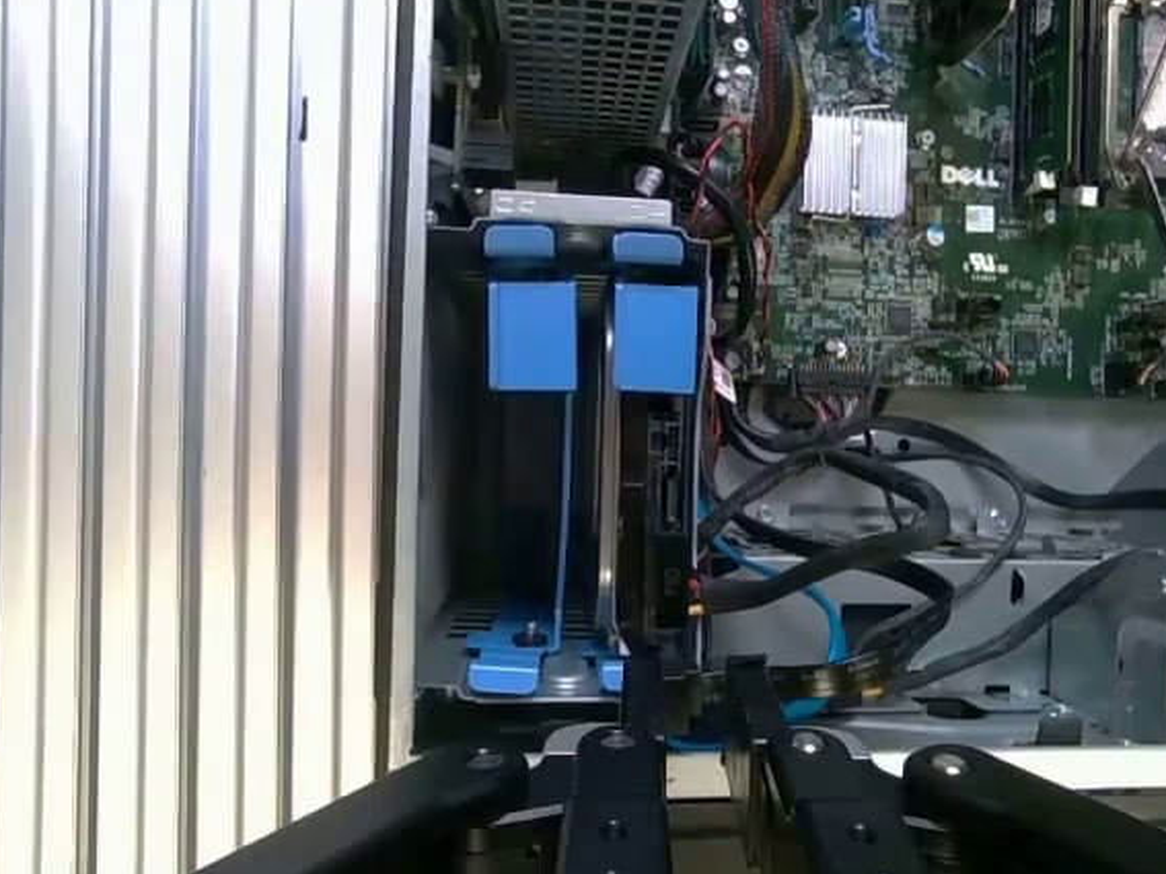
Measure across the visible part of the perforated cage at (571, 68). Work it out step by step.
True size: about 5.0 cm
Edge pixels: (509, 64), (677, 77)
Size in the image = sqrt((677 - 509)^2 + (77 - 64)^2) = 169 px
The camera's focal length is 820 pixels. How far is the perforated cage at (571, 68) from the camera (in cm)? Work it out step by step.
Depth = focal length * true size / size in the image = 820 * 5.0 / 169 = 24.3 cm
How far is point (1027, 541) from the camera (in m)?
0.316
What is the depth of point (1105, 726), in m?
0.238
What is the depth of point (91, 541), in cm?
32.8
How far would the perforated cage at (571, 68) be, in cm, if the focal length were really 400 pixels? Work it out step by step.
Depth = focal length * true size / size in the image = 400 * 5.0 / 169 = 11.8 cm
